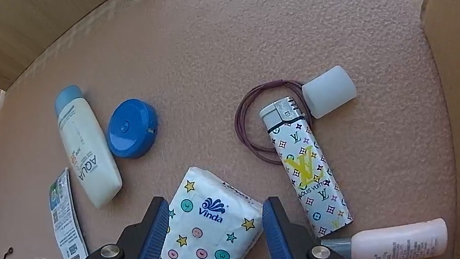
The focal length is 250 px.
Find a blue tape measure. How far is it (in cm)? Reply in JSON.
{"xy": [131, 128], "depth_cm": 19.4}
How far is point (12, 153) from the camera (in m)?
0.369
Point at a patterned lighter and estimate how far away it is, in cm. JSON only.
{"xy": [308, 169], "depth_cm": 12.9}
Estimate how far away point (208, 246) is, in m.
0.128
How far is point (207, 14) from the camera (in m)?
0.200
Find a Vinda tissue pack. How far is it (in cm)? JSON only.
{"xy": [209, 243], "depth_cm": 12.8}
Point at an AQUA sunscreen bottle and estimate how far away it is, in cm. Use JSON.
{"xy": [86, 145], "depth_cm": 20.2}
